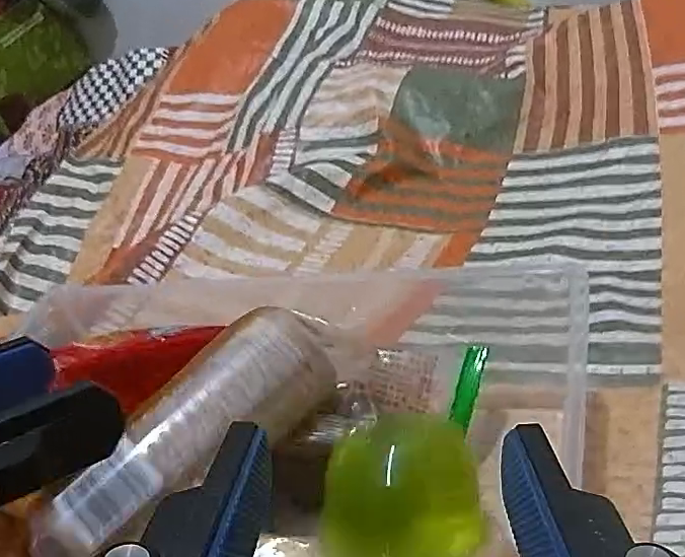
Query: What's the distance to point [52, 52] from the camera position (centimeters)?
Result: approx. 156.5 cm
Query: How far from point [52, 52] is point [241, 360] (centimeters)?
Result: approx. 171.6 cm
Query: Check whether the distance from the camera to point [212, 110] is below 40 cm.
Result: no
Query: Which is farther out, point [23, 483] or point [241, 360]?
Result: point [241, 360]
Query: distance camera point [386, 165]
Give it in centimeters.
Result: approx. 49.1 cm
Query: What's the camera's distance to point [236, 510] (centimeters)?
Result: approx. 9.2 cm
